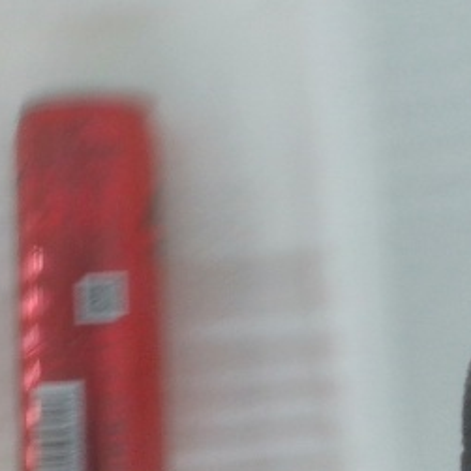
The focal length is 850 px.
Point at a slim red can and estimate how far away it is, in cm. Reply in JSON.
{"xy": [91, 303], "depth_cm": 26.9}
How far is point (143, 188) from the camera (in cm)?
28.2
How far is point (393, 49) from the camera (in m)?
0.353
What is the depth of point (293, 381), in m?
0.330
